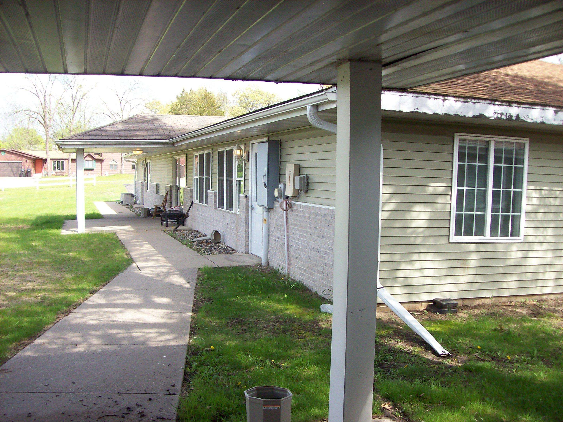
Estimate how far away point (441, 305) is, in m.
7.033
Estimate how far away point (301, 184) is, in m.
8.265
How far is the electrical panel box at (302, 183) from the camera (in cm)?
832.8
